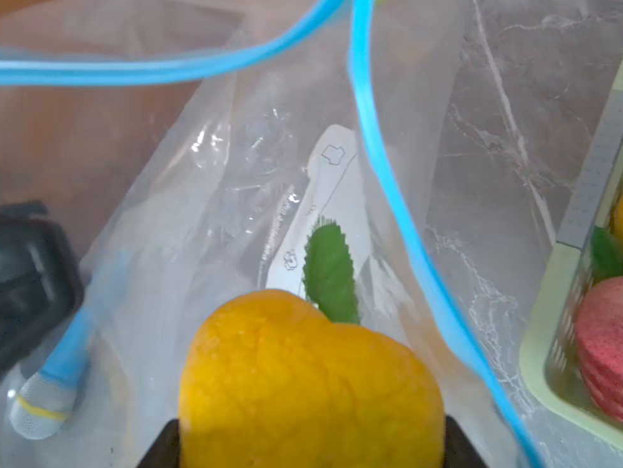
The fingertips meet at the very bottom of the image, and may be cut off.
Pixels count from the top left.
Quick one: is the basket at (593, 171) leftward of the tool tip?
[a] No
[b] Yes
a
Would a 0.2 m advance of the TCP along its approach vector fall short of the basket at (593, 171)?
[a] No
[b] Yes
a
